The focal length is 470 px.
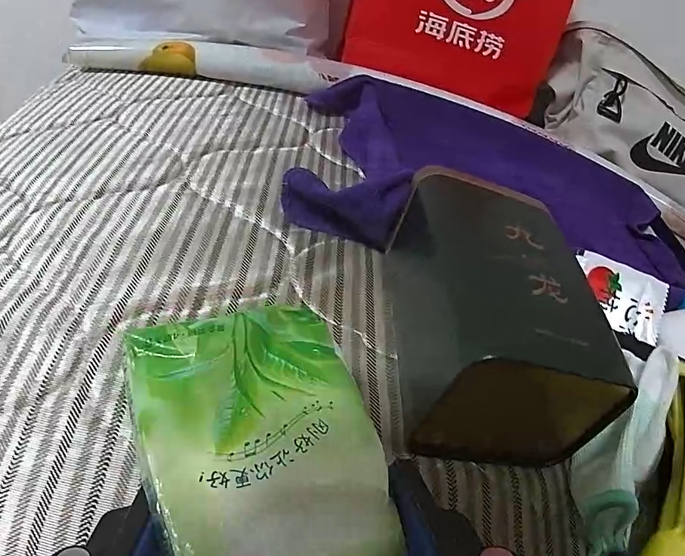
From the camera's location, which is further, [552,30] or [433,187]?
[552,30]

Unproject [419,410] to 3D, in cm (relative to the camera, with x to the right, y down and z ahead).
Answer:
(2.8, 4.7, 16.0)

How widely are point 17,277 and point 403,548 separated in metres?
0.200

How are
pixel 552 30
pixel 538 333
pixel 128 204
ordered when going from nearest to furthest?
pixel 538 333, pixel 128 204, pixel 552 30

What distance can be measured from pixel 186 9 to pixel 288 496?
16.13 inches

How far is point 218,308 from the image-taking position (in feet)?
0.648

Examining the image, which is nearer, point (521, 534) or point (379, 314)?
point (521, 534)

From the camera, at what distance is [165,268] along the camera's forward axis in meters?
0.208

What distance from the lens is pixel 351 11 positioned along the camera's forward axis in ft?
1.408

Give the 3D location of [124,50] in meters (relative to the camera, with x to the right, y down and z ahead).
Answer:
(-0.190, -0.219, 0.358)

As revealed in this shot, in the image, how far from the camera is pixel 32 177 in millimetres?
237

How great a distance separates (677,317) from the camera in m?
0.223

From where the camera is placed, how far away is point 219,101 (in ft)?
1.193

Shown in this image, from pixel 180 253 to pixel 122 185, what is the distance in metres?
0.073

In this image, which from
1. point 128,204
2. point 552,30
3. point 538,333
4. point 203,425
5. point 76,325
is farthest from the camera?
point 552,30

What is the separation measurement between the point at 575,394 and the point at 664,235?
372 millimetres

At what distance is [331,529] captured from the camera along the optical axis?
0.085 m

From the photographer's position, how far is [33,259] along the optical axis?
0.624ft

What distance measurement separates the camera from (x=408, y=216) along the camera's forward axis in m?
0.221

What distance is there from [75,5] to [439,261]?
0.435 m

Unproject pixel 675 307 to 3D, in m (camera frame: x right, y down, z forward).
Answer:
(0.250, 0.010, 0.281)

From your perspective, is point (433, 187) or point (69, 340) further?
point (433, 187)

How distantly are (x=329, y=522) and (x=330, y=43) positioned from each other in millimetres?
491
